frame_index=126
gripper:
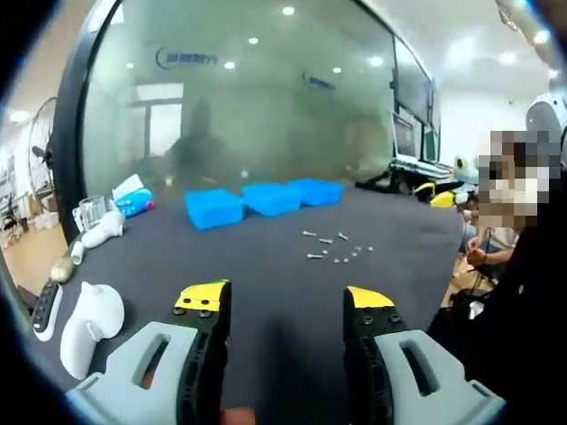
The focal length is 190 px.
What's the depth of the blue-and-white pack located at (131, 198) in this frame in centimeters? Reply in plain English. Looking through the camera, the blue-and-white pack located at (131, 198) is about 44.4 centimeters away.
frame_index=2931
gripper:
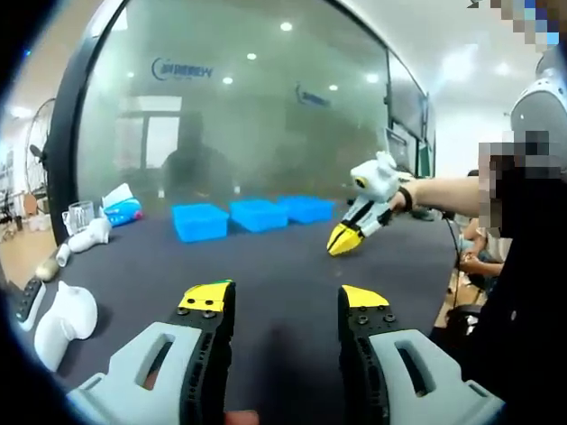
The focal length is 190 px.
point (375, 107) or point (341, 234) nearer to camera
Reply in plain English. From the camera's viewpoint, the closer of point (375, 107) and point (341, 234) is point (341, 234).
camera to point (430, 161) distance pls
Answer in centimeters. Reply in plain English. Point (430, 161) is at a depth of 112.1 centimeters.
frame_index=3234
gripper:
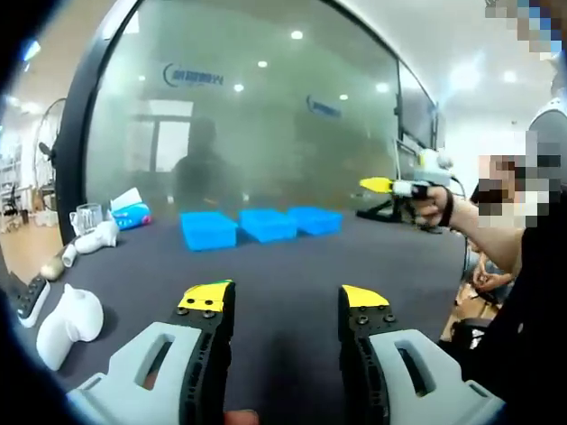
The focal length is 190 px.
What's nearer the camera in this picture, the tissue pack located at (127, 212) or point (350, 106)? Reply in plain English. Between the tissue pack located at (127, 212) and point (350, 106), the one more in the foreground is the tissue pack located at (127, 212).
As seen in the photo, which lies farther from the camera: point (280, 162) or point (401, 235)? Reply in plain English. Seen from the camera, of point (280, 162) and point (401, 235) the further one is point (280, 162).
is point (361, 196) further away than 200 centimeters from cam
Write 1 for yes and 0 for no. 0
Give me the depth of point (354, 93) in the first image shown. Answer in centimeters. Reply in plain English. The photo places point (354, 93) in the first image shown at a depth of 93.9 centimeters.
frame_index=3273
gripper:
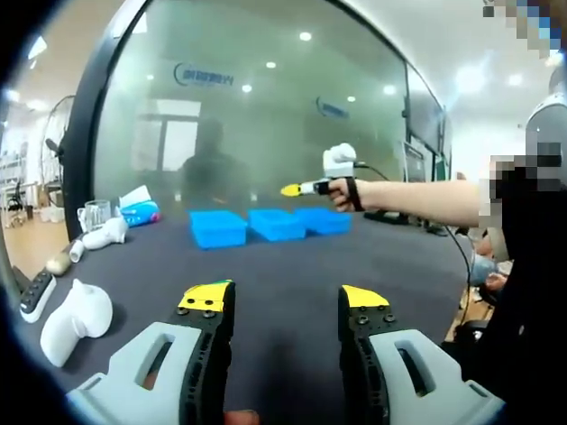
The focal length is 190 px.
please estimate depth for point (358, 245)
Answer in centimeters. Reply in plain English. In camera coordinates, point (358, 245) has a depth of 52.8 centimeters.
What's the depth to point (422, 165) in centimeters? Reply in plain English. Seen from the camera, point (422, 165) lies at a depth of 89.0 centimeters.
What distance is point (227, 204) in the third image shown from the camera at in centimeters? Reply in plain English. The estimated depth of point (227, 204) in the third image shown from the camera is 69.3 centimeters.
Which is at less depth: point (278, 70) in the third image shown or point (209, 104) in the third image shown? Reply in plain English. The nearer to the camera, of point (278, 70) in the third image shown and point (209, 104) in the third image shown, is point (209, 104) in the third image shown.
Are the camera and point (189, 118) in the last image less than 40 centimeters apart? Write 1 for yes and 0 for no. 0
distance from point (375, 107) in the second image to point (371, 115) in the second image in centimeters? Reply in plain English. The straight-line distance between point (375, 107) in the second image and point (371, 115) in the second image is 10.5 centimeters.
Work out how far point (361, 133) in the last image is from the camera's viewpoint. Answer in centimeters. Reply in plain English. Along the camera's viewing axis, point (361, 133) in the last image is 95.7 centimeters out.
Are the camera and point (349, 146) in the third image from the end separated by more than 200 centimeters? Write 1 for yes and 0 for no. 0
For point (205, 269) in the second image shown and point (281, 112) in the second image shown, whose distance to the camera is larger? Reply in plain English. Comparing point (281, 112) in the second image shown and point (205, 269) in the second image shown, the more distant object is point (281, 112) in the second image shown.
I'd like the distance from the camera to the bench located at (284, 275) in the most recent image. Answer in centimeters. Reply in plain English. From where the picture was taken, the bench located at (284, 275) in the most recent image is about 35.8 centimeters away.
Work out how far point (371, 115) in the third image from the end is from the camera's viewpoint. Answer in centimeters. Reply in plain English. Point (371, 115) in the third image from the end lies at roughly 110.7 centimeters from the camera.
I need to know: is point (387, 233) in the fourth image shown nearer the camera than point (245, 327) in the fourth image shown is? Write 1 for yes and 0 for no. 0
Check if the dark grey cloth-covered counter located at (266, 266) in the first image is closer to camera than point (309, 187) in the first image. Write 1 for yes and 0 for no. 1
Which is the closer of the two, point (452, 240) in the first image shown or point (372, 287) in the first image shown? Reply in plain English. Of point (452, 240) in the first image shown and point (372, 287) in the first image shown, the one in front from the camera's view is point (372, 287) in the first image shown.
